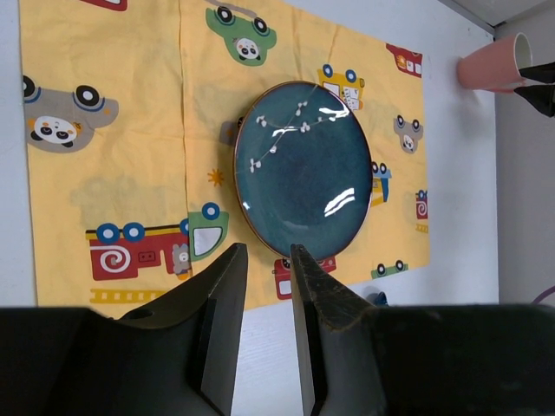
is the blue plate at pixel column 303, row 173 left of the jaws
nope

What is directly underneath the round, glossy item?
The yellow patterned cloth.

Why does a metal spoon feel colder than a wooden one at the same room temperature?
Metal conducts heat away from your hand faster than wood does.

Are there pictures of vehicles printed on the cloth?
Yes, there are.

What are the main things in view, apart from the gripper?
A plate, a patterned cloth and a pink cup.

